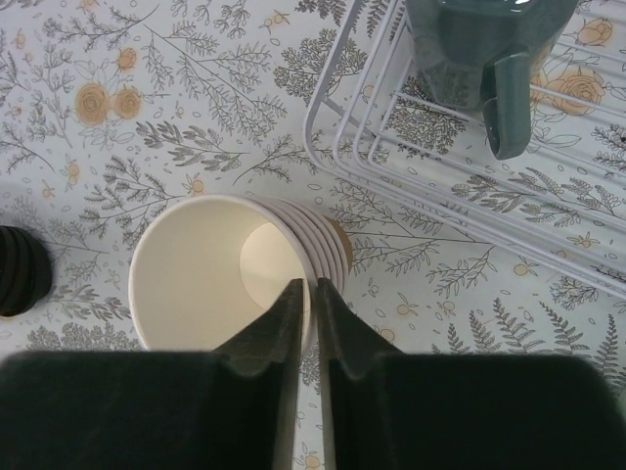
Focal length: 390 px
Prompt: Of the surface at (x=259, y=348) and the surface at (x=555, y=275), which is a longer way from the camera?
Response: surface at (x=555, y=275)

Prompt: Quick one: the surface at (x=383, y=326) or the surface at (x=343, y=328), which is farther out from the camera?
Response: surface at (x=383, y=326)

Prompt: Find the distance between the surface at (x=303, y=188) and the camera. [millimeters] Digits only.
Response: 310

